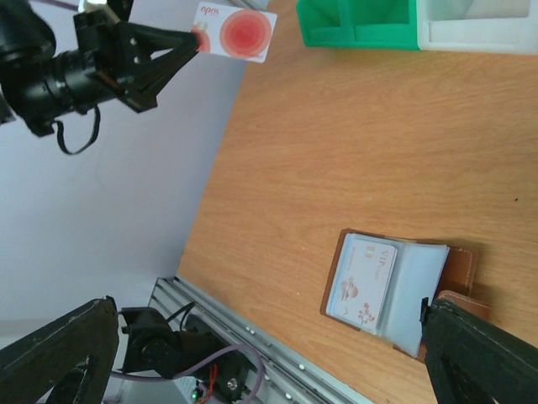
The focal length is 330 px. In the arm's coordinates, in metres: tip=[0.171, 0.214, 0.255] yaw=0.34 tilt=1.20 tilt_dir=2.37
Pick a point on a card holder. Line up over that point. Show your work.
Card holder: at (414, 281)
Where the gripper would land: (530, 365)
Error right in the image ≈ -0.059 m
Error up in the image ≈ 0.070 m
Image right, in the arm's axes = (cos(yaw), sin(yaw)) = (cos(0.34), sin(0.34)) = (0.943, 0.333)
Image up, in the arm's axes = (-sin(yaw), cos(yaw)) = (-0.333, 0.943)
Move = error right · image right + error up · image up = -0.059 · (0.943, 0.333) + 0.070 · (-0.333, 0.943) = (-0.079, 0.046) m
Target = tip + move = (0.171, 0.214) + (-0.079, 0.046) = (0.092, 0.260) m
Distance to move = √((-0.079)² + 0.046²) = 0.091 m
Lined up before the move (within 0.02 m)? 0.091 ≥ 0.02, so no
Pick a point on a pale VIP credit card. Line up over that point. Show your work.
Pale VIP credit card: at (366, 261)
Where the gripper would land: (530, 365)
Error right in the image ≈ -0.109 m
Error up in the image ≈ 0.104 m
Image right, in the arm's axes = (cos(yaw), sin(yaw)) = (cos(0.34), sin(0.34)) = (0.943, 0.333)
Image up, in the arm's axes = (-sin(yaw), cos(yaw)) = (-0.333, 0.943)
Move = error right · image right + error up · image up = -0.109 · (0.943, 0.333) + 0.104 · (-0.333, 0.943) = (-0.137, 0.062) m
Target = tip + move = (0.171, 0.214) + (-0.137, 0.062) = (0.034, 0.276) m
Distance to move = √((-0.137)² + 0.062²) = 0.150 m
Lined up before the move (within 0.02 m)? 0.150 ≥ 0.02, so no
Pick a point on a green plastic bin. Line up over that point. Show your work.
Green plastic bin: at (383, 25)
Where the gripper would land: (530, 365)
Error right in the image ≈ -0.010 m
Error up in the image ≈ 0.367 m
Image right, in the arm's axes = (cos(yaw), sin(yaw)) = (cos(0.34), sin(0.34)) = (0.943, 0.333)
Image up, in the arm's axes = (-sin(yaw), cos(yaw)) = (-0.333, 0.943)
Move = error right · image right + error up · image up = -0.010 · (0.943, 0.333) + 0.367 · (-0.333, 0.943) = (-0.132, 0.343) m
Target = tip + move = (0.171, 0.214) + (-0.132, 0.343) = (0.039, 0.557) m
Distance to move = √((-0.132)² + 0.343²) = 0.368 m
Lined up before the move (within 0.02 m)? 0.368 ≥ 0.02, so no
